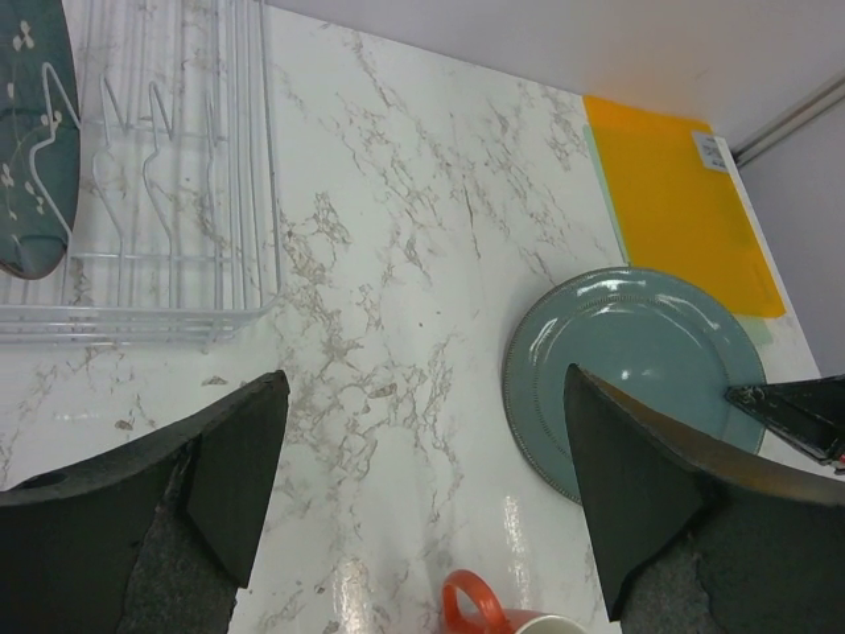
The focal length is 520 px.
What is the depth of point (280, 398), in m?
0.143
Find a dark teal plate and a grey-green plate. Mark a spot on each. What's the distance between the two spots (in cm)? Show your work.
Dark teal plate: pixel (33, 27), depth ~ 31.7 cm
Grey-green plate: pixel (643, 329), depth ~ 48.1 cm
Offset in the image plane ~ 48.3 cm
Depth offset = 48.1 - 31.7 = 16.4 cm
Distance = sqrt(offset in the image plane**2 + depth offset**2) = sqrt(48.3**2 + 16.4**2) = 51.0 cm
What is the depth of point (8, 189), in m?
0.280
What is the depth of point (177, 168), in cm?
41.4
